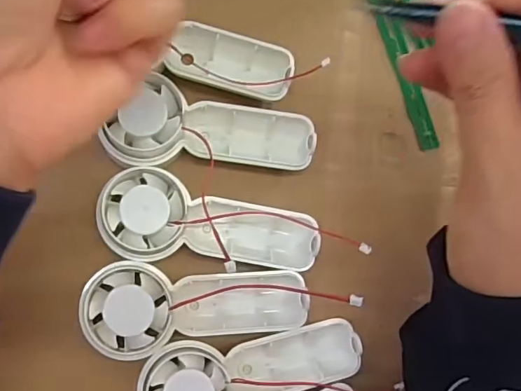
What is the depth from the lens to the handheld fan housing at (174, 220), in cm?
25.2
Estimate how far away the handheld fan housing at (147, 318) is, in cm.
24.7
